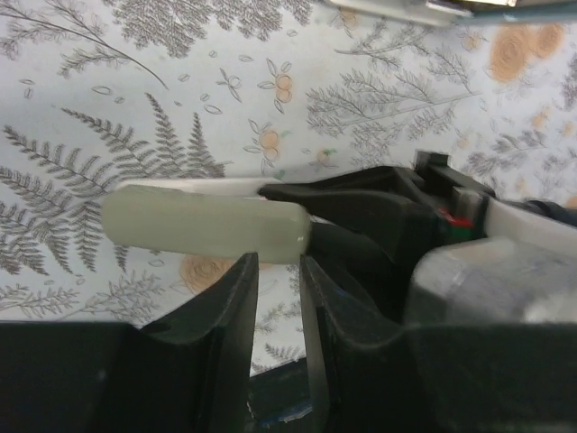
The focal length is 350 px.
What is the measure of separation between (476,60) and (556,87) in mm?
106

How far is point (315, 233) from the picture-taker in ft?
0.633

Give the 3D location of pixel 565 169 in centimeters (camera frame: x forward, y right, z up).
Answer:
(36.2, 29.4, 5.2)

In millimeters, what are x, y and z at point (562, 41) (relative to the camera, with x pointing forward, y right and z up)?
(296, 237, 151)

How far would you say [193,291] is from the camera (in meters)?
0.251

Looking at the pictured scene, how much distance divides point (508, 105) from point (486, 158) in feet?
0.153

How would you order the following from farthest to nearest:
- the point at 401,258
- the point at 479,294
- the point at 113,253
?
the point at 113,253 > the point at 401,258 > the point at 479,294

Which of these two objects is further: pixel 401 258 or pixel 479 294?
pixel 401 258

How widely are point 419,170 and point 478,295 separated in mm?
129

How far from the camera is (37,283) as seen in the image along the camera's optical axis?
0.689 ft

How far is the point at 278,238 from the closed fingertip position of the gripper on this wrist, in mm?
24

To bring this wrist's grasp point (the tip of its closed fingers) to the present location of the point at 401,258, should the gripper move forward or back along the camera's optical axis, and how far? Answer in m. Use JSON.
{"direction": "back", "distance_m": 0.029}

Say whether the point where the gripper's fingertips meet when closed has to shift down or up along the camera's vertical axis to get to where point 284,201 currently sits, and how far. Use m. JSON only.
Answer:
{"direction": "up", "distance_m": 0.027}

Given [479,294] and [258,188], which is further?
[258,188]

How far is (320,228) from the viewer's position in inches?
7.90

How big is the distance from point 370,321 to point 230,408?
0.115 feet

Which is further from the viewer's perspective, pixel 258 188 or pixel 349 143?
pixel 349 143

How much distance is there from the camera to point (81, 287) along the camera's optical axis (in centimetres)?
22.1

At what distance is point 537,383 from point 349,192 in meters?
0.127

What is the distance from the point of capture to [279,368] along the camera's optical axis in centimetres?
31.1

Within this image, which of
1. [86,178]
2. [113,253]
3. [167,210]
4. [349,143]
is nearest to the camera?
[167,210]

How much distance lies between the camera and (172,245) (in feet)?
0.575

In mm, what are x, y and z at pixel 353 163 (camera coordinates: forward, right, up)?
(262, 54, 42)

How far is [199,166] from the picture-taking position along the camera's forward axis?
8.71 inches

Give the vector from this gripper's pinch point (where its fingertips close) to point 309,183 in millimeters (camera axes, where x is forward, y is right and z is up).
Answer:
(65, 18, 40)

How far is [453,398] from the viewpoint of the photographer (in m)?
0.030

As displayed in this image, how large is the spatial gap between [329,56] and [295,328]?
212 mm
